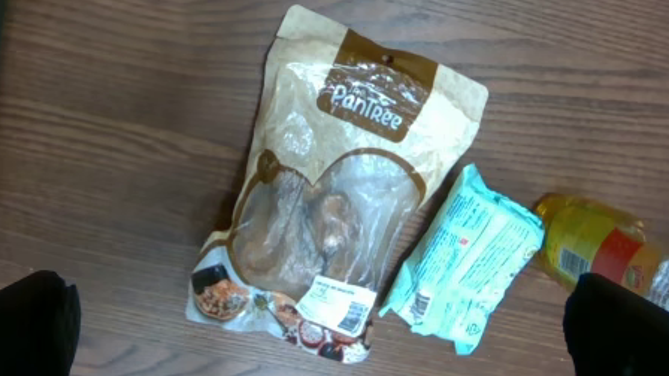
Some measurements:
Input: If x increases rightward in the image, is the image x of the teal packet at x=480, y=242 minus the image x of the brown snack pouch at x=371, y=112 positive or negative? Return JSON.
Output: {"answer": "positive"}
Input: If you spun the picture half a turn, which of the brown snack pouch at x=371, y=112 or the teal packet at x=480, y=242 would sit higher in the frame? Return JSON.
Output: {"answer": "the teal packet"}
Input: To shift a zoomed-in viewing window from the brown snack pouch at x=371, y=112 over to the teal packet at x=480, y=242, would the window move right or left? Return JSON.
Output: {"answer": "right"}
